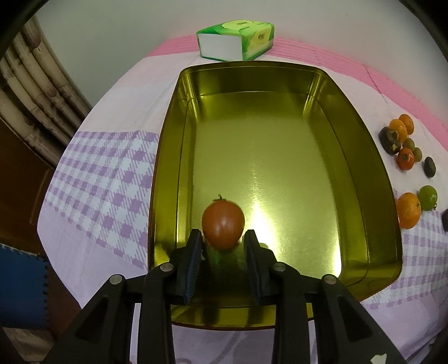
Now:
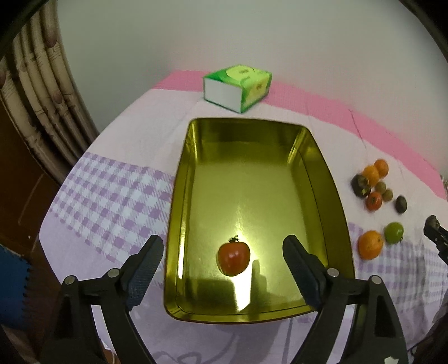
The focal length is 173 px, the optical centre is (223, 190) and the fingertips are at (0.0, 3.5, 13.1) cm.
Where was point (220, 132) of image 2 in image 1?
[220, 82]
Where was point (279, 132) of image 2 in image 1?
[290, 78]
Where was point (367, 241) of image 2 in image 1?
[406, 206]
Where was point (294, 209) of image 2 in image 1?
[317, 167]
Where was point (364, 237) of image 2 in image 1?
[400, 201]
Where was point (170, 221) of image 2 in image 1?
[155, 186]
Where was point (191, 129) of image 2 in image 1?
[186, 81]
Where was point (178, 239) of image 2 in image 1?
[175, 209]
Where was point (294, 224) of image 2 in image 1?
[321, 185]
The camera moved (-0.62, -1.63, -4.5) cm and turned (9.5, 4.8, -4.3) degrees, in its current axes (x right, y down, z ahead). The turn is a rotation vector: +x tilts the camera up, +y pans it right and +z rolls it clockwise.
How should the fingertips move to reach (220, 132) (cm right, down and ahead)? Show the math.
Match in image 1: (220, 82)
Lens distortion: too large to triangulate
Estimated depth ≈ 24.4 cm
Right of the camera ≈ -0.3 cm
Down from the camera ≈ -8.5 cm
From the fingertips = (right, down, depth) − fingertips = (-0.3, -8.5, 24.4) − (0.0, 3.5, 13.1) = (-0.3, -12.0, 11.3) cm
Is that point where the fingertips would close? no
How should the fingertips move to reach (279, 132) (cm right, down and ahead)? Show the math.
Match in image 1: (290, 78)
Lens distortion: too large to triangulate
Estimated depth ≈ 23.9 cm
Right of the camera ≈ 8.5 cm
Down from the camera ≈ -8.8 cm
From the fingertips = (right, down, depth) − fingertips = (8.5, -8.8, 23.9) − (0.0, 3.5, 13.1) = (8.5, -12.3, 10.8) cm
Is that point where the fingertips would close? no
